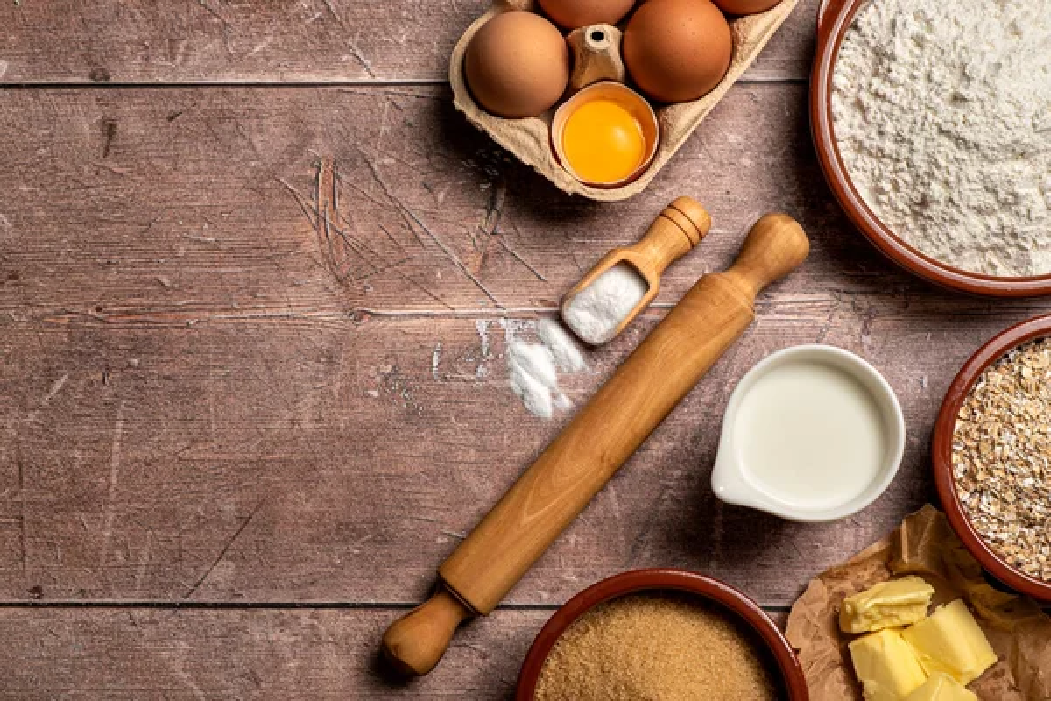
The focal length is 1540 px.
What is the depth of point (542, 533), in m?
0.665
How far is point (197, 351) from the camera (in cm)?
70.7
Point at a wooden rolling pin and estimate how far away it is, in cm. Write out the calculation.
Pixel: (594, 446)
Edge pixels: (395, 663), (794, 221)
Size in pixels = √((794 − 395)² + (663 − 221)²) = 595 px
True size ≈ 25.7 cm
Distance = focal length × true size / size in pixels = 1540 × 25.7 / 595 = 66.5 cm
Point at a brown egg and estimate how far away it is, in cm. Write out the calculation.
Pixel: (517, 65)
Edge pixels: (505, 116), (531, 13)
Size in pixels = √((531 − 505)² + (116 − 13)²) = 106 px
True size ≈ 4.5 cm
Distance = focal length × true size / size in pixels = 1540 × 4.5 / 106 = 65.4 cm
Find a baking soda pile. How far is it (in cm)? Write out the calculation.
Pixel: (542, 367)
Edge pixels: (538, 416), (547, 319)
Size in pixels = √((547 − 538)² + (416 − 319)²) = 97 px
True size ≈ 4.4 cm
Distance = focal length × true size / size in pixels = 1540 × 4.4 / 97 = 69.9 cm
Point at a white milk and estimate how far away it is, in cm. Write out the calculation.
Pixel: (810, 435)
Edge pixels: (743, 398), (880, 472)
Size in pixels = √((880 − 743)² + (472 − 398)²) = 156 px
True size ≈ 6.7 cm
Distance = focal length × true size / size in pixels = 1540 × 6.7 / 156 = 66.1 cm
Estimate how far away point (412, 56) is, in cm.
70.7
